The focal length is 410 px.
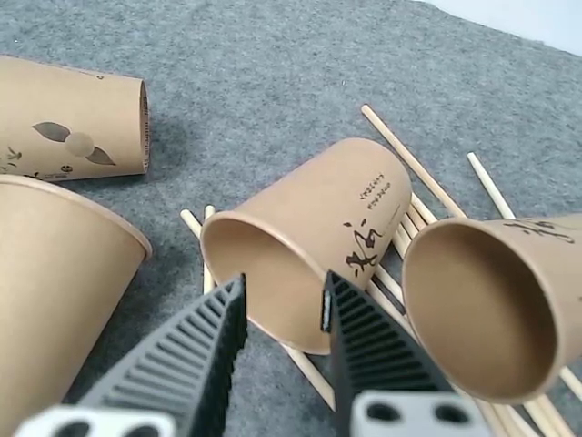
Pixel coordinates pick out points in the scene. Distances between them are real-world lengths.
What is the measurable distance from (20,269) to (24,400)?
3.9 centimetres

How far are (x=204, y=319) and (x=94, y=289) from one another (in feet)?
0.200

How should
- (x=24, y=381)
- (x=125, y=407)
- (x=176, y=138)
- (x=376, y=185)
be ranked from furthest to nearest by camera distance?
1. (x=176, y=138)
2. (x=376, y=185)
3. (x=24, y=381)
4. (x=125, y=407)

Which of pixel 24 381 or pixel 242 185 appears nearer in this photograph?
pixel 24 381

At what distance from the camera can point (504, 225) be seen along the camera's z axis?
0.134 metres

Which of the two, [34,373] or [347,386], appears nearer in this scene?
[347,386]

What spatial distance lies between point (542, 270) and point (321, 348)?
8.2 cm

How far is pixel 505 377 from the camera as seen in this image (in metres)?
0.136

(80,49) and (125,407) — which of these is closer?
(125,407)

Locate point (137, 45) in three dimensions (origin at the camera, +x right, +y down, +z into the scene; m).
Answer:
(-0.102, -0.118, 0.291)

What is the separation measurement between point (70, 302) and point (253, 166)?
0.131 m

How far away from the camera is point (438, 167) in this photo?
258 mm

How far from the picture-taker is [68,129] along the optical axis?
0.183 m

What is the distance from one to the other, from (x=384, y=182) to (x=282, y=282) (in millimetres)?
62

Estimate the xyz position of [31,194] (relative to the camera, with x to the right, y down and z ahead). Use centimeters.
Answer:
(-8.1, -0.6, 13.4)

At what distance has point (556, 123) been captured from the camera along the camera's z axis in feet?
0.956

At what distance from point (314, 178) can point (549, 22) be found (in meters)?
0.319

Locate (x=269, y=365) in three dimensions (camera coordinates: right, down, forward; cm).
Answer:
(-0.5, 6.2, 16.9)

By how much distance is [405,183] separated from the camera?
0.192m

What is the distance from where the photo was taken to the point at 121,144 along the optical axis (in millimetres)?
193

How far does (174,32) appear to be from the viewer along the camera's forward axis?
0.985 ft

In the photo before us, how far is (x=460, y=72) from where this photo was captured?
0.309 metres

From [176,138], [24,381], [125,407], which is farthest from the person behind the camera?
[176,138]
